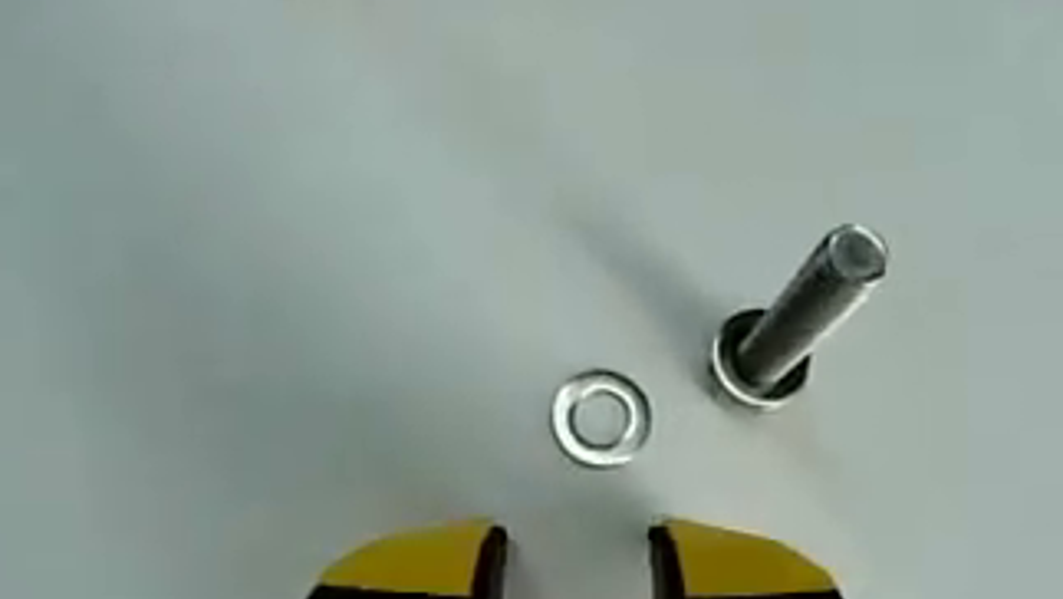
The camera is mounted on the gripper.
the small silver washer span across:
0.8 inches
depth reading for the small silver washer:
5.1 inches
